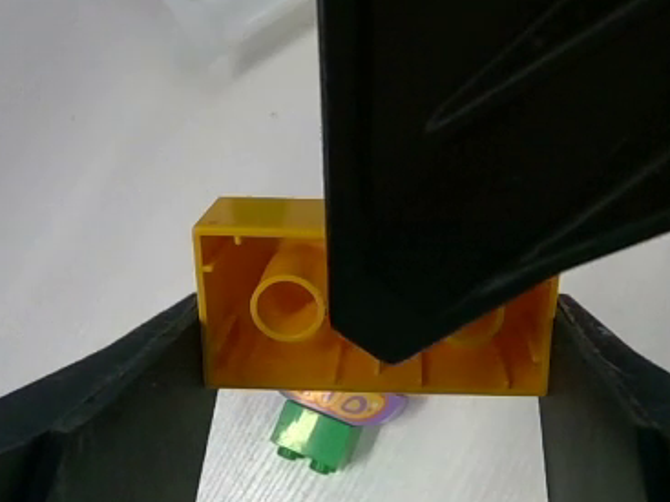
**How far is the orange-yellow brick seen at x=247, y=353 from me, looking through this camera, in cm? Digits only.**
13.1

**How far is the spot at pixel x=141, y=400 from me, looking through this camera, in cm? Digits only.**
10.6

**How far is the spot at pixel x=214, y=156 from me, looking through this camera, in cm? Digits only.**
38.5

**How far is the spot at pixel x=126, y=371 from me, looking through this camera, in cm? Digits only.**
10.4

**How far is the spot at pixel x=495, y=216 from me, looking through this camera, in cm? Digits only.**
7.6

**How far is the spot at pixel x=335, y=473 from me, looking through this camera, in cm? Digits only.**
33.5

